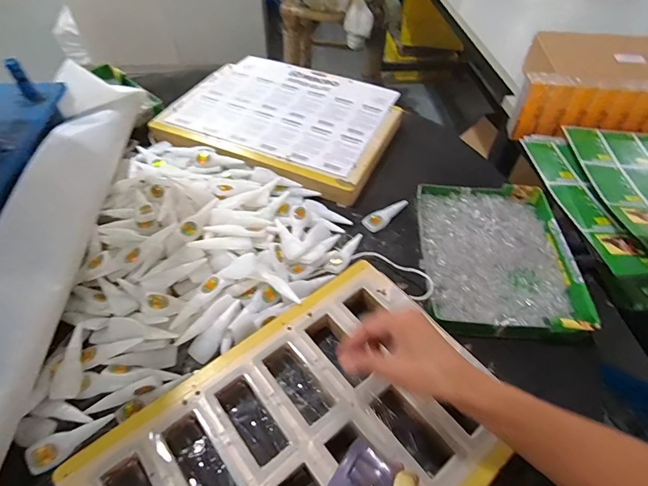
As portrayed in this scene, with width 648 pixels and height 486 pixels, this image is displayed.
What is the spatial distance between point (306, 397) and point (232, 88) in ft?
2.139

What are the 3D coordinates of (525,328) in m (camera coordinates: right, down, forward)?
(0.258, 0.109, 0.506)

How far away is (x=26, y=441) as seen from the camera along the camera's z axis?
0.423m

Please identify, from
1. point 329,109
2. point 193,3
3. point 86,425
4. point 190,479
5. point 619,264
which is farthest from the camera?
point 193,3

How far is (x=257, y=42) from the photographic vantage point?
2361 millimetres

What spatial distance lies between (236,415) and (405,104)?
2340 mm

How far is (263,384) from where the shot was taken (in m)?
0.441

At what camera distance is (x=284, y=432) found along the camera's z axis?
41.0 cm

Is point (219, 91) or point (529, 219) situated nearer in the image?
point (529, 219)

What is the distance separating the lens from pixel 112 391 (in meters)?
0.460

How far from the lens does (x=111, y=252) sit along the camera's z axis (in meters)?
0.549

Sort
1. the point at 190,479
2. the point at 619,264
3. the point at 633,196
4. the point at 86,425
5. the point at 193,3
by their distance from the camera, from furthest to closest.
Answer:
the point at 193,3, the point at 633,196, the point at 619,264, the point at 86,425, the point at 190,479

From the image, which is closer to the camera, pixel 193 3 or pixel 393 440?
pixel 393 440

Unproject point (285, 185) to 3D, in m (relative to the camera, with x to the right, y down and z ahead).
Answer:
(-0.066, -0.098, 0.676)

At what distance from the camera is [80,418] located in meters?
0.437

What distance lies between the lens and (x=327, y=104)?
0.800m

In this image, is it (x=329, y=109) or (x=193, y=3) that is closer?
(x=329, y=109)

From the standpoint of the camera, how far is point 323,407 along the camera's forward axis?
0.426 metres

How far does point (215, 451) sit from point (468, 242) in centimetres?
43.6

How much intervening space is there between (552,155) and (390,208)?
306mm

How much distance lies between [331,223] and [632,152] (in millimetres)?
526

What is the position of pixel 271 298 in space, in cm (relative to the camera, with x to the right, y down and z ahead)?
(-7.1, 7.5, 53.4)

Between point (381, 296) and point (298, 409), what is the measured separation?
17.6cm
